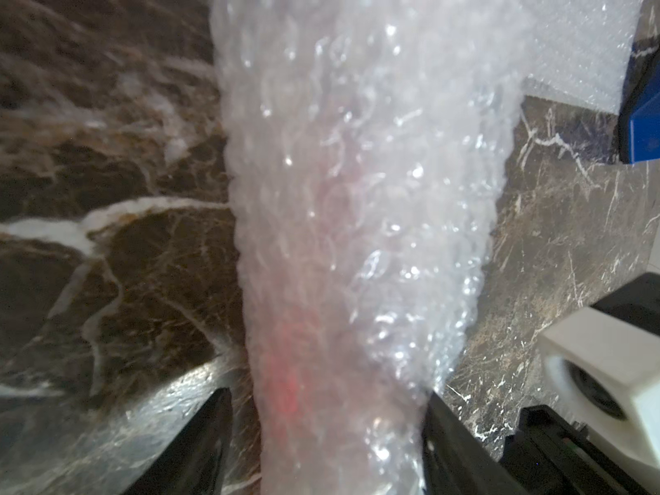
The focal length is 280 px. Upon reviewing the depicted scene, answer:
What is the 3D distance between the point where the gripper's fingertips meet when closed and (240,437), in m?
0.054

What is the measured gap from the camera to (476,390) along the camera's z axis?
0.239 meters

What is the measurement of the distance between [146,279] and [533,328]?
13.17 inches

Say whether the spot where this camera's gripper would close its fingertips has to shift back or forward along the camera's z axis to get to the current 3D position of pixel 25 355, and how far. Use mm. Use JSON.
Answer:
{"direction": "back", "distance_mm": 17}

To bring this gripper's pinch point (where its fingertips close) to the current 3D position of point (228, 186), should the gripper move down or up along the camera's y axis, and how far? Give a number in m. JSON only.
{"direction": "up", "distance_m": 0.071}

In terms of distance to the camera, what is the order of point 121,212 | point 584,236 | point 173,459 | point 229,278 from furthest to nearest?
point 584,236, point 229,278, point 121,212, point 173,459

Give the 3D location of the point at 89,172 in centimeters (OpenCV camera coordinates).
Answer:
(-7.0, -2.0, 7.9)

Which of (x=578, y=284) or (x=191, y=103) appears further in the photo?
(x=578, y=284)

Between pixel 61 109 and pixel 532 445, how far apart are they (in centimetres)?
21.8

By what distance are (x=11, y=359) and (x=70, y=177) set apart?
52mm

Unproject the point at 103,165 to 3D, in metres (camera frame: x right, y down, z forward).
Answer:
(-0.067, -0.023, 0.080)

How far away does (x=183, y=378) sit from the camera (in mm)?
104

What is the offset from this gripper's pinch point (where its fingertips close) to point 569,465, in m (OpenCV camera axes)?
(0.107, 0.039, 0.028)

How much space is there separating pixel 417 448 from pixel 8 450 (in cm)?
12.3

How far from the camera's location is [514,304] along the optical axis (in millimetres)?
249

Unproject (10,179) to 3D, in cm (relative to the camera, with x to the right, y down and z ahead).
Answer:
(-8.4, -1.7, 7.0)

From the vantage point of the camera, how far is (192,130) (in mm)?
91

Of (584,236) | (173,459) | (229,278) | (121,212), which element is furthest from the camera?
(584,236)

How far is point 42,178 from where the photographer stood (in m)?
0.074

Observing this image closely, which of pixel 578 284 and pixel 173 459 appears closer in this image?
pixel 173 459

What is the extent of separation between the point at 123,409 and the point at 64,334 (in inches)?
1.27

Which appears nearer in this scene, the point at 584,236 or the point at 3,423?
the point at 3,423

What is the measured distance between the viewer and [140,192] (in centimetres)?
8.7

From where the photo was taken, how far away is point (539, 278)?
0.882ft

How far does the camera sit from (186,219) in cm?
9.5

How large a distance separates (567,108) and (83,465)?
0.365m

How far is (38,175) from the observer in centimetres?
7.3
